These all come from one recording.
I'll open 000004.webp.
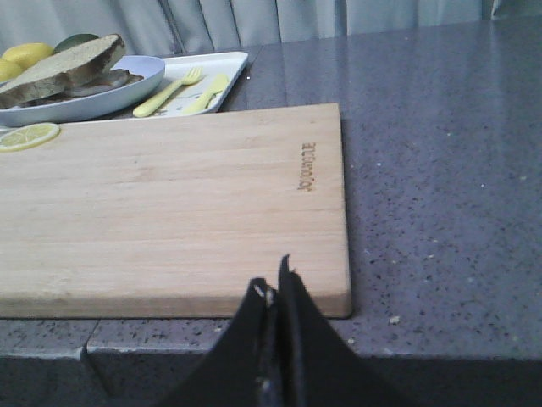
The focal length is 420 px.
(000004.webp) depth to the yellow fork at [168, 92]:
501 millimetres
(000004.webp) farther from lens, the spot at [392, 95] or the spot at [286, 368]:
the spot at [392, 95]
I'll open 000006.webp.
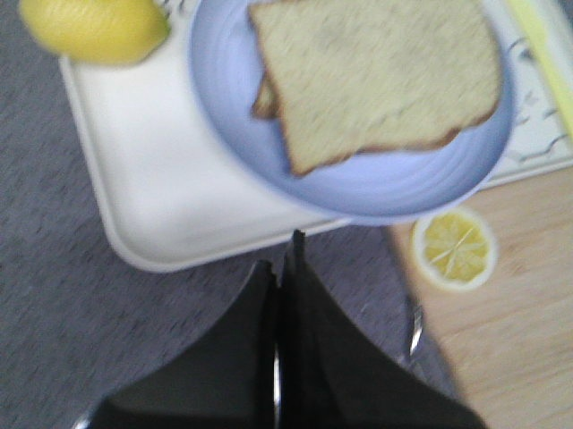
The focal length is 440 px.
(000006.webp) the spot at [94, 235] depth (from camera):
272 millimetres
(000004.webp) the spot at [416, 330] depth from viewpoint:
181 millimetres
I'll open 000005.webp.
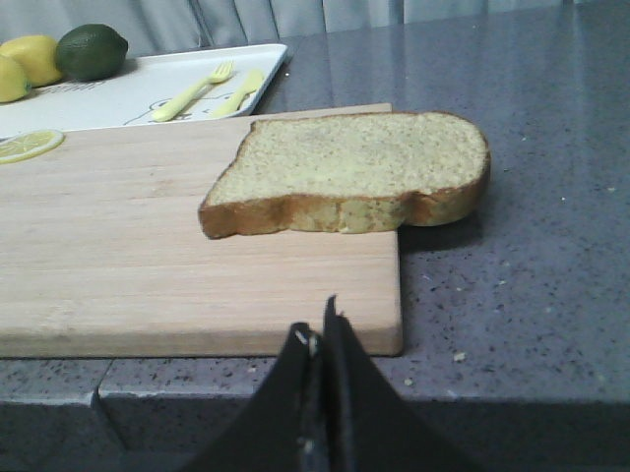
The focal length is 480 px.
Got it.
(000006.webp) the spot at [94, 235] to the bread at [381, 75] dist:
200 millimetres
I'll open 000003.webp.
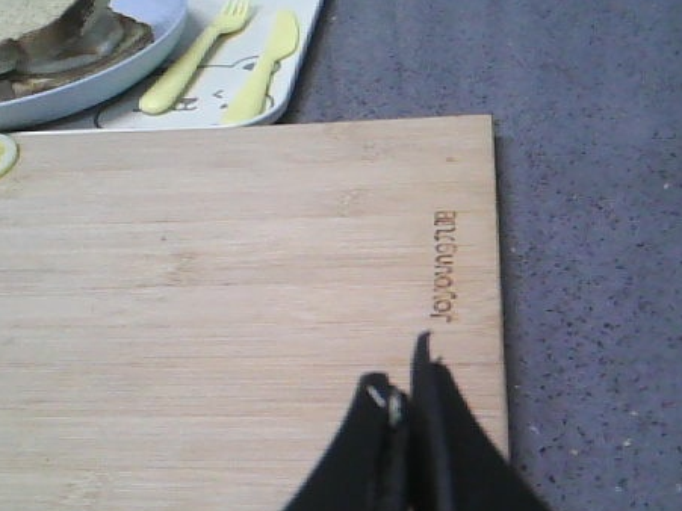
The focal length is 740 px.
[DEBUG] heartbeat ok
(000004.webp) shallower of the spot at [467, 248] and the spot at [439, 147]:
the spot at [467, 248]
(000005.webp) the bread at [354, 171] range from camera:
254 millimetres
